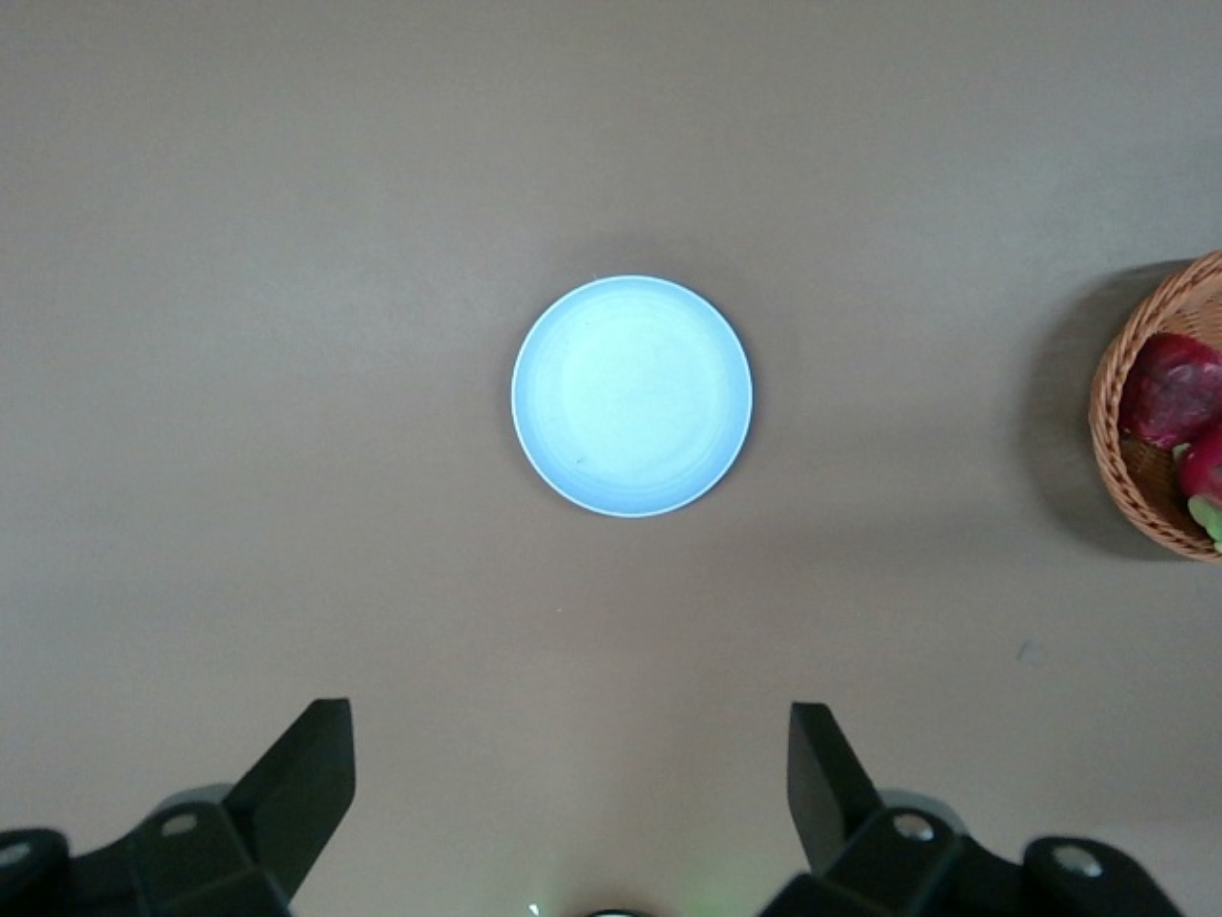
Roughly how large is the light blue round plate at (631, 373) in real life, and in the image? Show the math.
Real span ~ 19.9 cm
Opposite edges: (632, 276), (632, 516)
Span in pixels = 516 - 276 = 240 px
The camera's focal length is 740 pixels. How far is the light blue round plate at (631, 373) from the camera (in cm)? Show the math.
Distance = focal length * real span / span in pixels = 740 * 19.9 / 240 = 61.4 cm
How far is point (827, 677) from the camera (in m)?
0.666
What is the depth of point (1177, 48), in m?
0.572
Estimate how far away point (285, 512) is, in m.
0.667
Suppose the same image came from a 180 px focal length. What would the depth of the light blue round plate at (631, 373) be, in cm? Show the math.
Distance = focal length * real span / span in pixels = 180 * 19.9 / 240 = 14.9 cm
